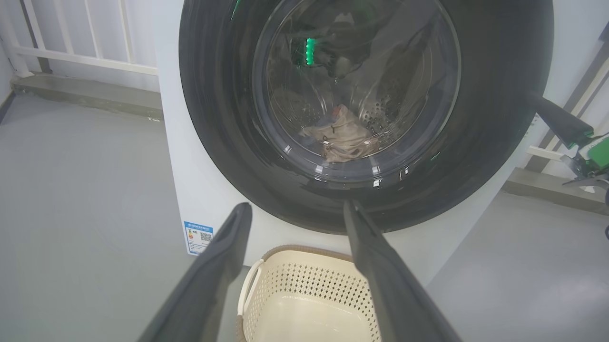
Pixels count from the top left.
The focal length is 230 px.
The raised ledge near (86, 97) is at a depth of 49in.
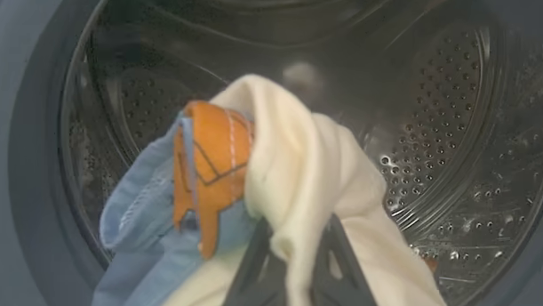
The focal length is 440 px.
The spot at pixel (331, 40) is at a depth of 19in.
